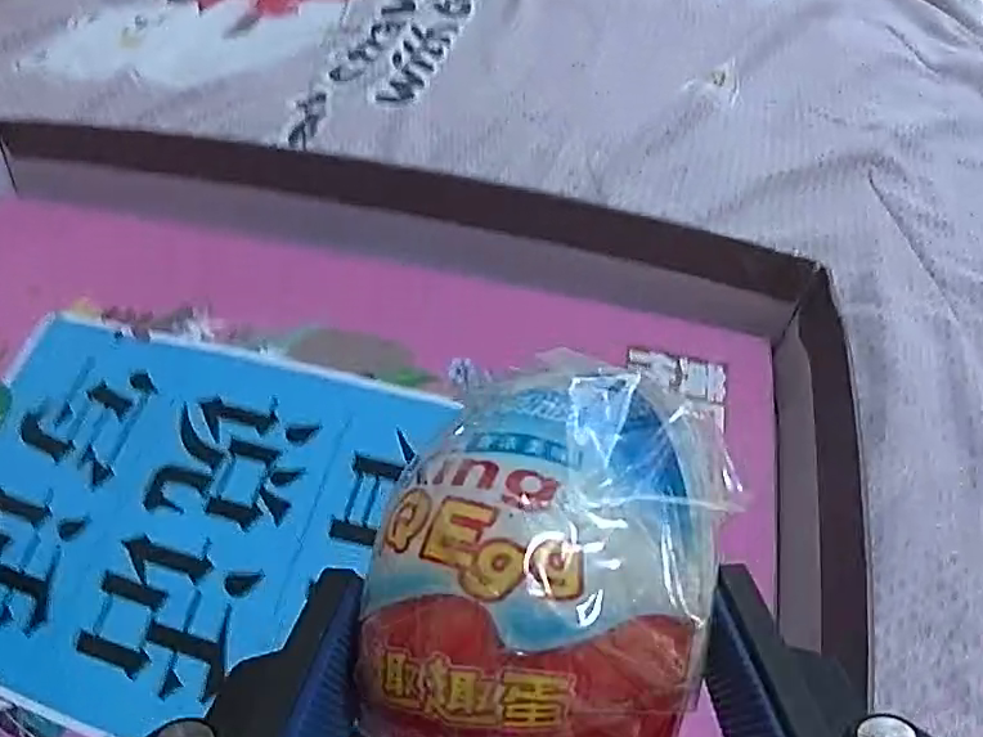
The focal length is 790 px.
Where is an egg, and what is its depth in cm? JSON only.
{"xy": [547, 629], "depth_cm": 8.9}
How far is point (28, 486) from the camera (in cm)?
17.9
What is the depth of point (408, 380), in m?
0.217
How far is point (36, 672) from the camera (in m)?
0.149
